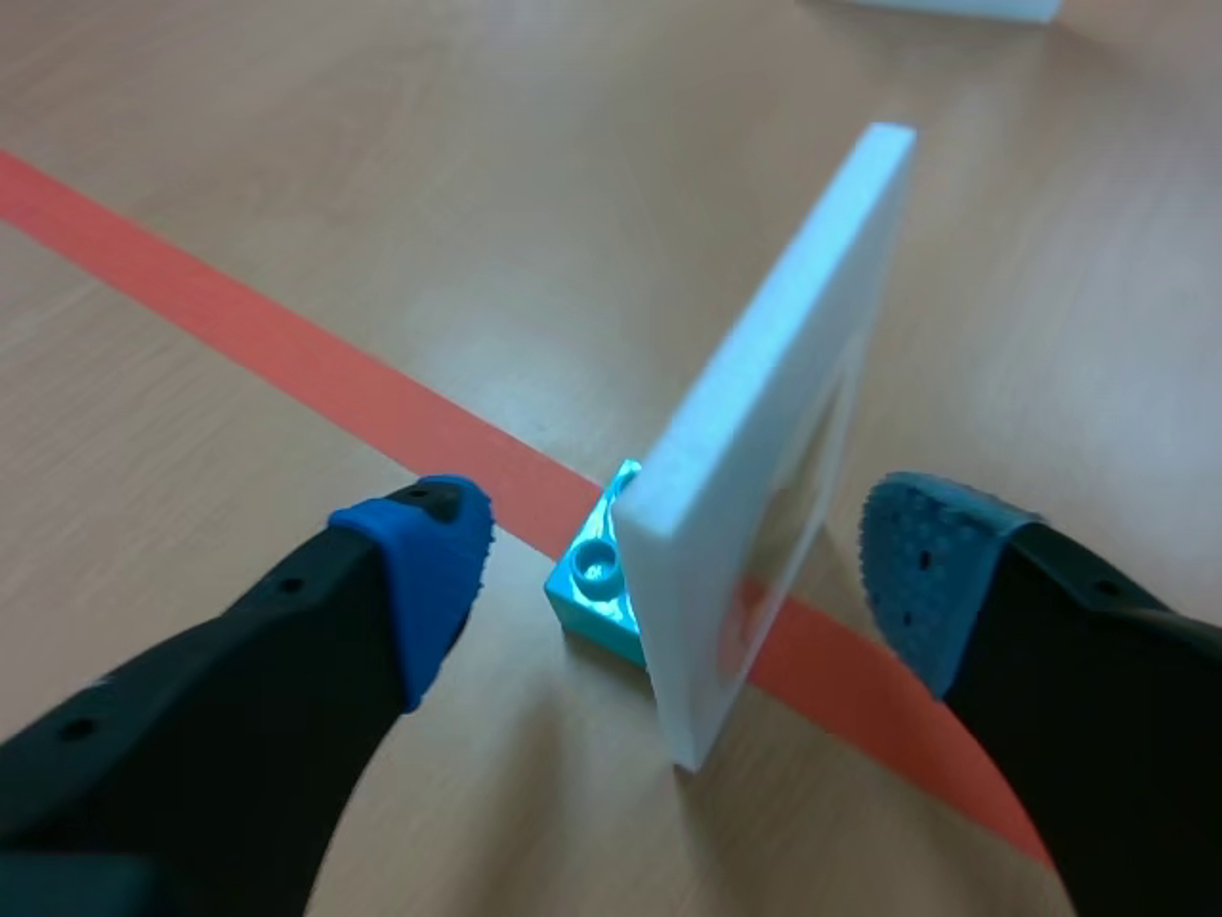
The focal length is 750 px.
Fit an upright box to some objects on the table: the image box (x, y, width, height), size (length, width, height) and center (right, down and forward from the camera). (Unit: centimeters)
white plastic object: [611, 124, 304, 646], [6.0, 1.2, 9.1], [2.3, 1.0, 11.0] cm

